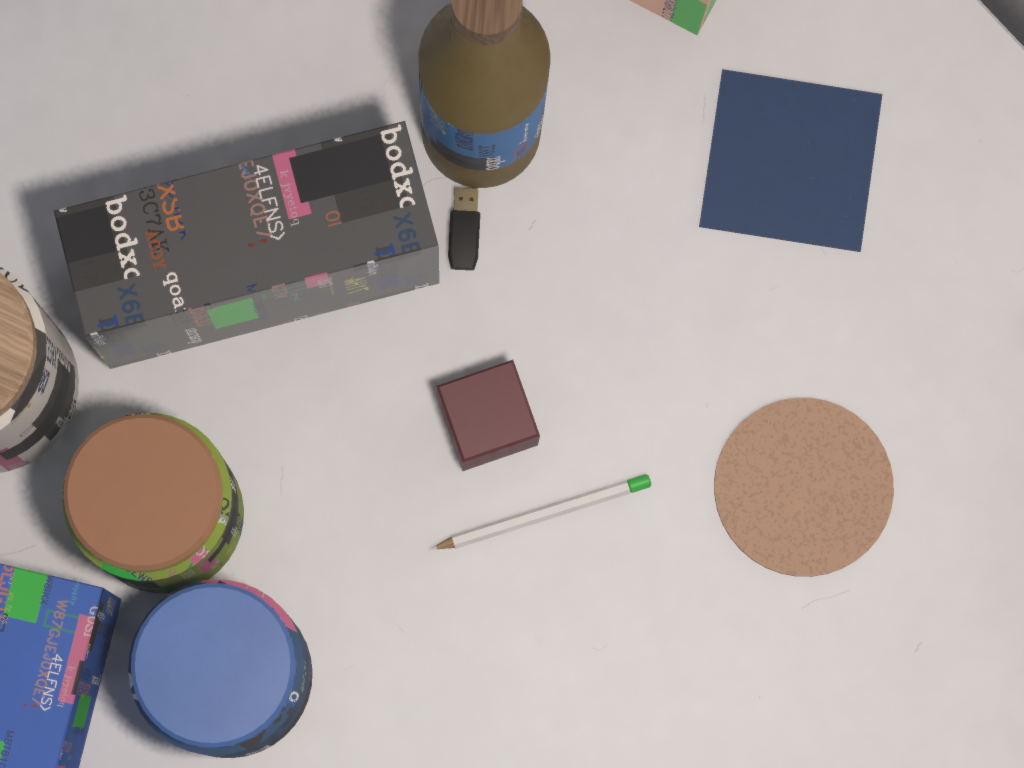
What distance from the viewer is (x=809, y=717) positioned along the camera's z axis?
54.17 inches

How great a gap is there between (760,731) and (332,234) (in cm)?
32.1

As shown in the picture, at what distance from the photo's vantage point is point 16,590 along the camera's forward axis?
1300 millimetres

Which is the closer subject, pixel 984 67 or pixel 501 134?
pixel 501 134

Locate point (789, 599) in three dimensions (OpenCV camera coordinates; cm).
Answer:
(13.6, 10.6, 138.4)

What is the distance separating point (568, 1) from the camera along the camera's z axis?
1.426 m

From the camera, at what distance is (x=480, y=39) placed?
1194 millimetres

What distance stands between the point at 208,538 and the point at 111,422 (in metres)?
0.069

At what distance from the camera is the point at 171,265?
4.273 feet

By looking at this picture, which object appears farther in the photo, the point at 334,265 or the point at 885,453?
the point at 885,453

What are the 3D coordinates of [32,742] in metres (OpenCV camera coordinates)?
(-0.219, 0.164, 1.290)

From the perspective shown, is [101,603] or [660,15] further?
[660,15]

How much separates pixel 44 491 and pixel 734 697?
352 millimetres

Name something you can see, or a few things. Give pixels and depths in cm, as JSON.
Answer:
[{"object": "jar", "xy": [153, 502], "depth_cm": 127.8}, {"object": "tile", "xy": [791, 160], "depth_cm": 141.4}]

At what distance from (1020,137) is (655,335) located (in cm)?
21.1

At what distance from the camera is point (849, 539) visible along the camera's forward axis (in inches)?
54.53

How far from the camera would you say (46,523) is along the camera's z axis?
1382mm

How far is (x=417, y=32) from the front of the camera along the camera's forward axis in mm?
1422
